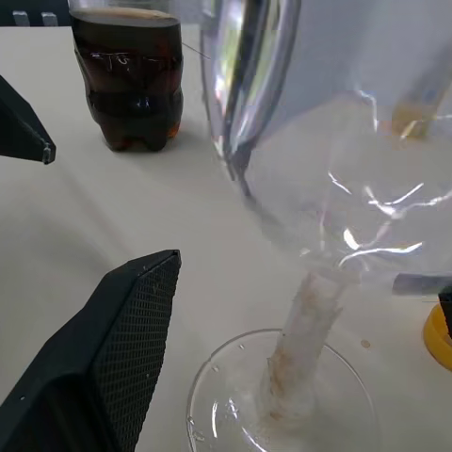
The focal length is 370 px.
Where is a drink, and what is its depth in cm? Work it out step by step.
Pixel: (127, 47)
Opposite edges: (84, 79), (180, 79)
Span in the image = 180 − 84 = 96 px
Actual span ≈ 6.8 cm
Distance = focal length × actual span ÷ span in the image = 370 × 6.8 ÷ 96 = 26.2 cm
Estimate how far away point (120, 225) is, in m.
0.230
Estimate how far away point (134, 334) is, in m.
0.071
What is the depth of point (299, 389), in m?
0.136
